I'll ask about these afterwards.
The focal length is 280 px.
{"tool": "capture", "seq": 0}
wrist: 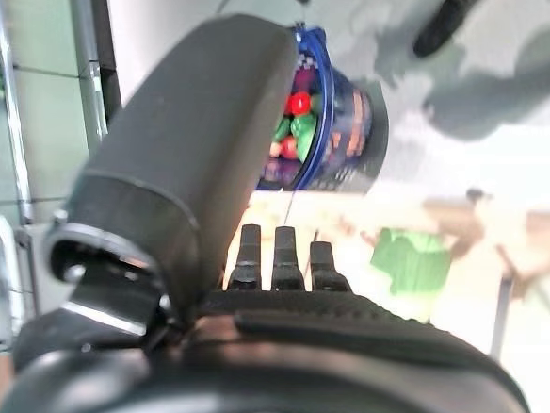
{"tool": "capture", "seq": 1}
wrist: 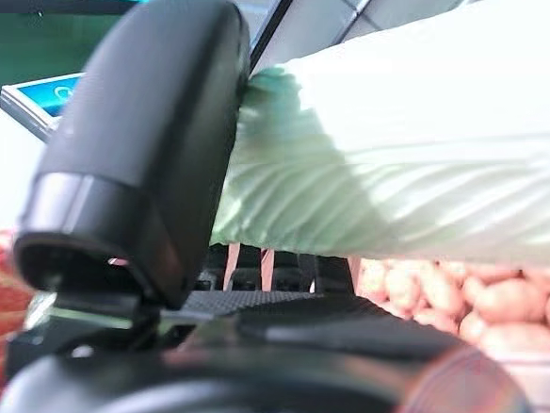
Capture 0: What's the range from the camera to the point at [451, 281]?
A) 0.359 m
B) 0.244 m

A

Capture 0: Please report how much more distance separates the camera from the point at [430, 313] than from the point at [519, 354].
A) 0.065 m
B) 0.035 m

A

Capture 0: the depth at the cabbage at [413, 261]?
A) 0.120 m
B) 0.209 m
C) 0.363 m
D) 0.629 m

C

